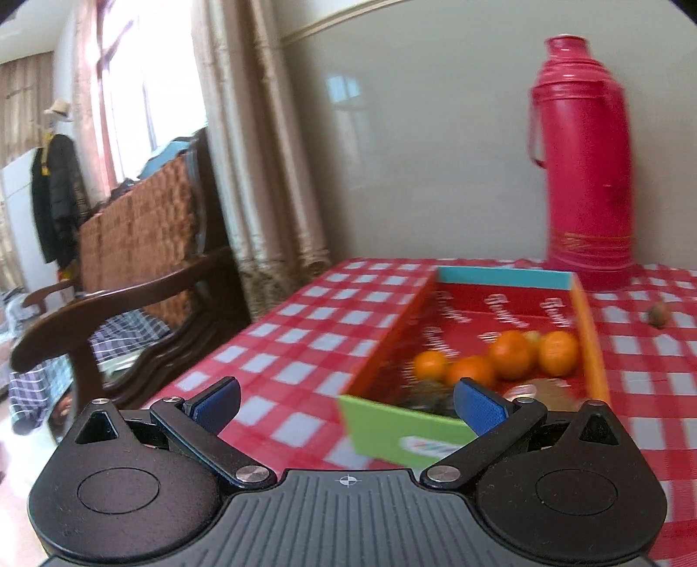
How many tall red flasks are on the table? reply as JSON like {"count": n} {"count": 1}
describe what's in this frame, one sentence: A black gripper faces a table with a red and white checked cloth, an open box with orange fruit in it and a tall red flask, with a wooden bench and curtains by a window to the left.
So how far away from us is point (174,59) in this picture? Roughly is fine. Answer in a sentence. The camera is 35 inches from point (174,59).
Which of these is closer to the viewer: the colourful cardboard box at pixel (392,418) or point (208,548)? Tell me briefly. Looks like point (208,548).
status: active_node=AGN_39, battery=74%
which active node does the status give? The active node is AGN_39.
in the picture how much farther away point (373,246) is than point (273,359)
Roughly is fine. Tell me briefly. Around 13 inches deeper.
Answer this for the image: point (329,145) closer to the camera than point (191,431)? No
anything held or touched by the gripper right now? no, nothing
